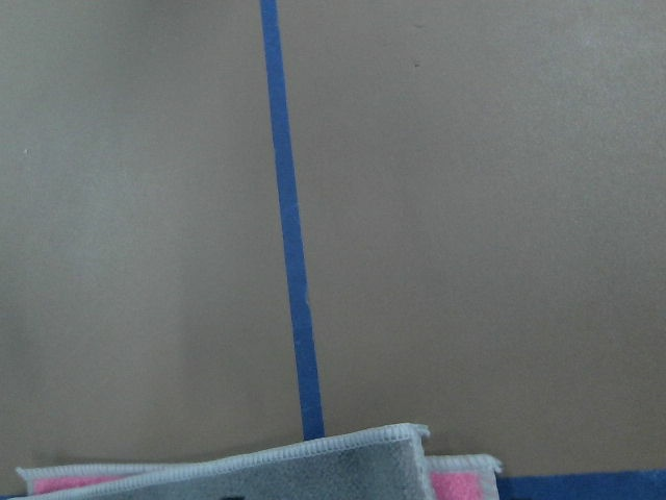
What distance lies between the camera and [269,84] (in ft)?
0.859

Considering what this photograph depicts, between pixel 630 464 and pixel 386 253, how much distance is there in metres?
0.119

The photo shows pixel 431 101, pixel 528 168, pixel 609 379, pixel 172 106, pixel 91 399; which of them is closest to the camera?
pixel 609 379

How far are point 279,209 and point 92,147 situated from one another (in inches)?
5.68

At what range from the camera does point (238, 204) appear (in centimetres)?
25.2

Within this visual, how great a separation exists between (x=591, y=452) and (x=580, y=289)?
0.195 feet

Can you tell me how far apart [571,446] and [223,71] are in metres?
0.251

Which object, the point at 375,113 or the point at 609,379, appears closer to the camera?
the point at 609,379

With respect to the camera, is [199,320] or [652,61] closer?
[652,61]

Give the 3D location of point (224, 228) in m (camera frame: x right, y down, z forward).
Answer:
(-0.057, -0.010, 0.252)

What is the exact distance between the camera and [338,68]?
248 millimetres

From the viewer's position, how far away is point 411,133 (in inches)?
8.87

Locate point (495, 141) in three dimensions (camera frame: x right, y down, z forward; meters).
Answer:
(0.071, -0.047, 0.210)

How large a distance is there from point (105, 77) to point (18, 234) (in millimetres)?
116

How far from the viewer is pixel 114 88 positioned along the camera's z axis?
1.003 ft

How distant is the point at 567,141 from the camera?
199 mm

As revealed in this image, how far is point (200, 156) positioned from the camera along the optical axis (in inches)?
10.56

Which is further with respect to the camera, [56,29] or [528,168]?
[56,29]

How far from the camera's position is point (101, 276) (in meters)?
0.275

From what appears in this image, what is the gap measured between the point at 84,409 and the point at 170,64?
205mm

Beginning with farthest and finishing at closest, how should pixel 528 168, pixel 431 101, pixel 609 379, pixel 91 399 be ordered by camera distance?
1. pixel 91 399
2. pixel 431 101
3. pixel 528 168
4. pixel 609 379

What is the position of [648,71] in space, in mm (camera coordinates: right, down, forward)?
(128, -72, 194)

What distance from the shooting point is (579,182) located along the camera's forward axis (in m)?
0.194
